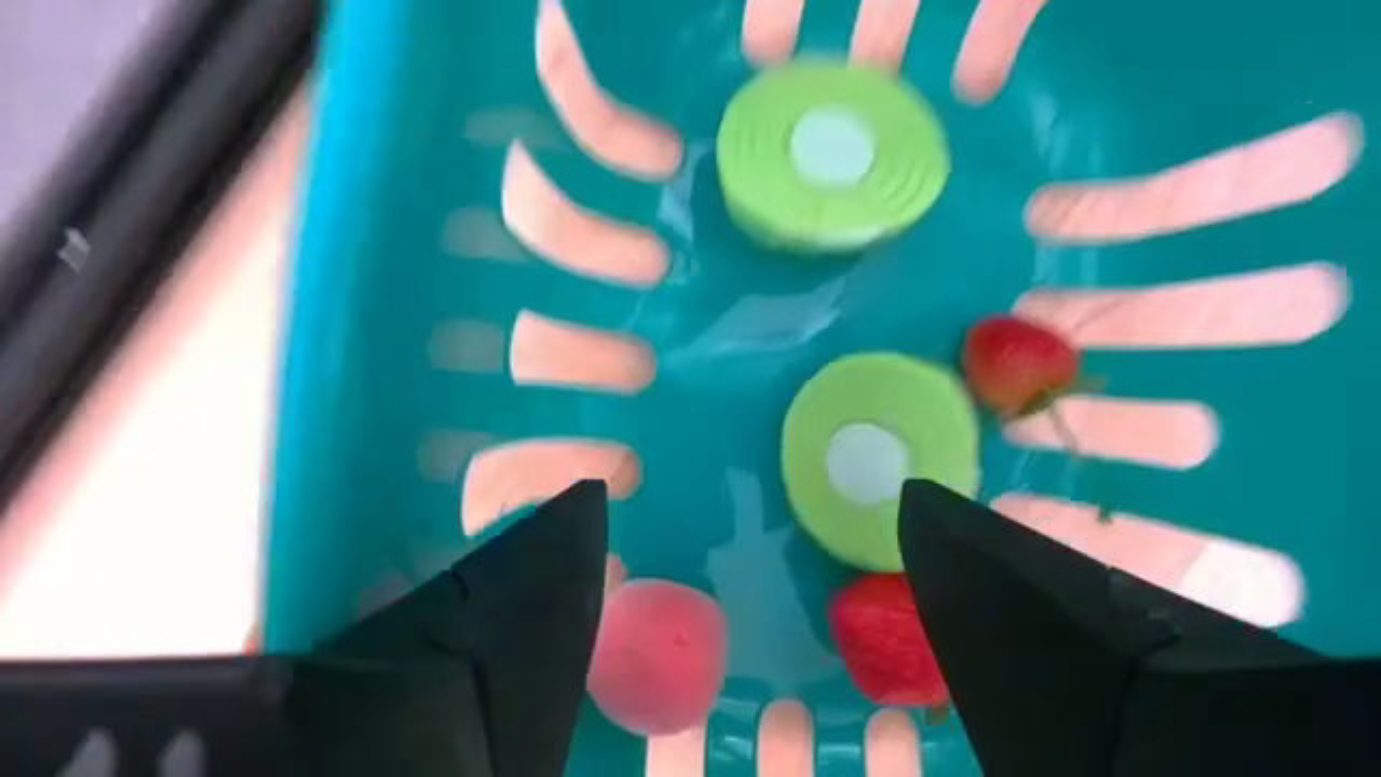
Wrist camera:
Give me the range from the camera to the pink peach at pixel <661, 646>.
~14.2 cm
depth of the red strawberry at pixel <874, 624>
~14.1 cm
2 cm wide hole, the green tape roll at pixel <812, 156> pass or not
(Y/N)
N
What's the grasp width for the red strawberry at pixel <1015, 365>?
~2.5 cm
